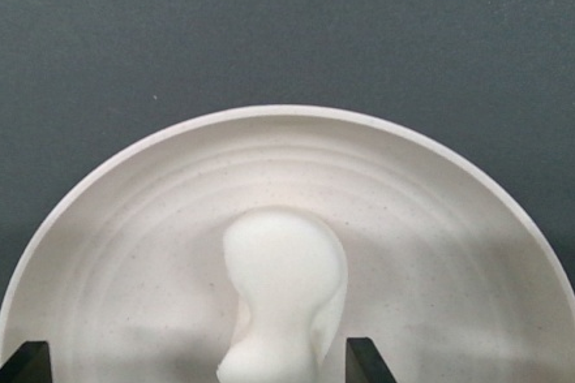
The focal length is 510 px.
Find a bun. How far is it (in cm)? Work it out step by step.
Location: (283, 306)
Edge pixels: (238, 311), (341, 316)
Size in pixels = √((341 − 238)² + (316 − 311)²) = 103 px
True size ≈ 3.7 cm
Distance from the camera = focal length × true size ÷ size in pixels = 510 × 3.7 ÷ 103 = 18.3 cm
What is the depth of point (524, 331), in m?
0.167
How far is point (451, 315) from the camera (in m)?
0.180
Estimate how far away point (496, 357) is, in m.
0.175
